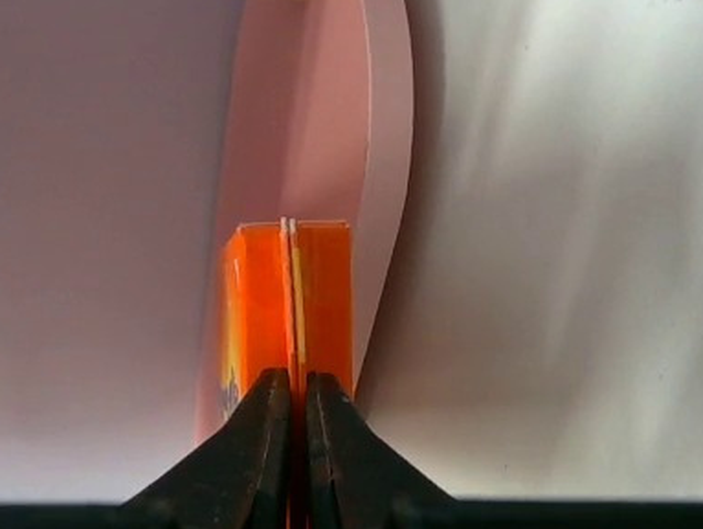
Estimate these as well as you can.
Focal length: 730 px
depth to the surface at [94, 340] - 451 millimeters
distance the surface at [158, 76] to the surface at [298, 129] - 127 millimeters
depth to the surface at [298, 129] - 293 millimeters
